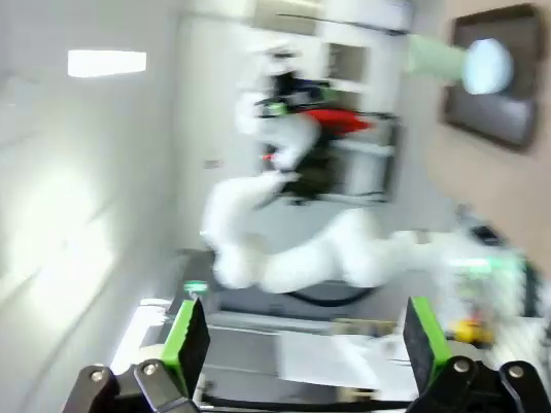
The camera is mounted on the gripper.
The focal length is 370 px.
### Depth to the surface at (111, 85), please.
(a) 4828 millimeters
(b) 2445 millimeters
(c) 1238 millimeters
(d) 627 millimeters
b

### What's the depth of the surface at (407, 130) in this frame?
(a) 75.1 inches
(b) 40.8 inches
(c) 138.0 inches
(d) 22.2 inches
c

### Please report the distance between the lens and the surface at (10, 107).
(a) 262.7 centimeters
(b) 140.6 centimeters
b

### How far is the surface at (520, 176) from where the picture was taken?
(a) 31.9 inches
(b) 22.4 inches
b

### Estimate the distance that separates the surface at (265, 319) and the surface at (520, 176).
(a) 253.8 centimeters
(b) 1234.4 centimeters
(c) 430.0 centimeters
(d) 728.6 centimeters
c

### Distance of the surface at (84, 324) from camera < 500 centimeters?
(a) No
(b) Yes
b

